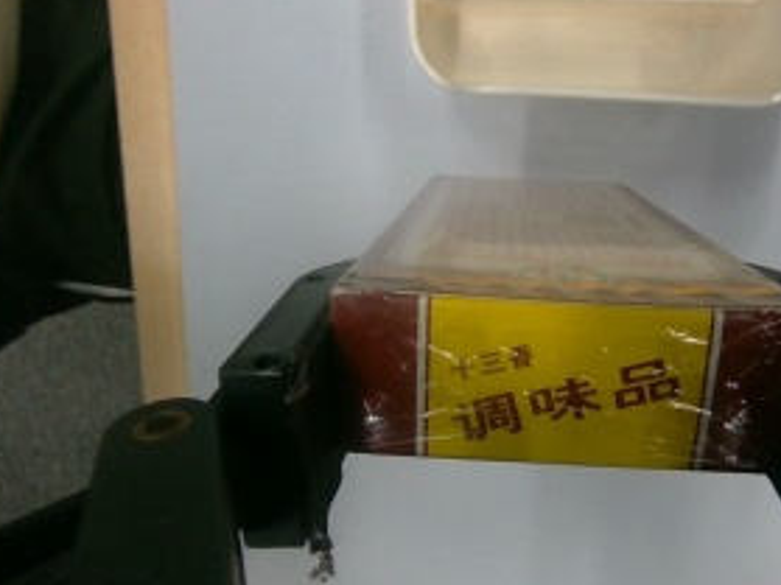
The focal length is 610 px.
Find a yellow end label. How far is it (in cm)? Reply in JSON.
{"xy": [564, 382], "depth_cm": 7.0}
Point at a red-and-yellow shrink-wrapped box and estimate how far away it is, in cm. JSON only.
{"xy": [561, 337], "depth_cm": 6.9}
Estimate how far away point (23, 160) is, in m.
0.34
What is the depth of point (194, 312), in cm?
31.4
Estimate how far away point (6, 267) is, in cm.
37.0
